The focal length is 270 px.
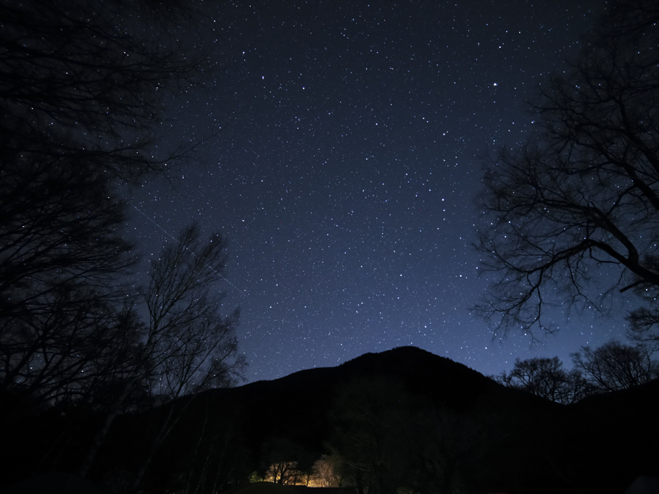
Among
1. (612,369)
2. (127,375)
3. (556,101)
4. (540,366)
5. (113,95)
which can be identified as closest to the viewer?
(113,95)

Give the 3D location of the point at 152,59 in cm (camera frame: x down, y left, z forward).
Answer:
(-179, 167, 270)

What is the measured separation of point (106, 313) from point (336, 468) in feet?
73.1

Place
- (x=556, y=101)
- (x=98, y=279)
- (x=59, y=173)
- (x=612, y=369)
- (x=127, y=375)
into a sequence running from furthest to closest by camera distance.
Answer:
1. (x=612, y=369)
2. (x=127, y=375)
3. (x=556, y=101)
4. (x=98, y=279)
5. (x=59, y=173)

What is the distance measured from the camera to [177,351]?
9.74 meters

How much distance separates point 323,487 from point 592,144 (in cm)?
3333

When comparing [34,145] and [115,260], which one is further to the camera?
[115,260]

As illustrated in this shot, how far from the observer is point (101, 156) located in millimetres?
2778

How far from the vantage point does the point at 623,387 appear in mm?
23146

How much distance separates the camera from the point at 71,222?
3.92 m

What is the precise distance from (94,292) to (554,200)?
8264 millimetres

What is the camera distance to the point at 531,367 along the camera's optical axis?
30037mm

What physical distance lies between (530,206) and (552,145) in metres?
1.32

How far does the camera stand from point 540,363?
29.8m

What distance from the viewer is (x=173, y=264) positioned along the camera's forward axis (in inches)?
393

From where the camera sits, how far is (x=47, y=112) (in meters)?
2.58

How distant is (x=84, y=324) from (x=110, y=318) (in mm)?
412

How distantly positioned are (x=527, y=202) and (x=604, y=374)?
3174cm

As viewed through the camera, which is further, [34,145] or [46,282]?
[46,282]

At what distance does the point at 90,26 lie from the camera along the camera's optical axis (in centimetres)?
237

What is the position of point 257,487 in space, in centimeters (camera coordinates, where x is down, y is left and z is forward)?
(1299, 385, 1501)

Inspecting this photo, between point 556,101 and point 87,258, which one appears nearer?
point 87,258

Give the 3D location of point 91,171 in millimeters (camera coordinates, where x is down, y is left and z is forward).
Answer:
(-917, 2865, 3472)
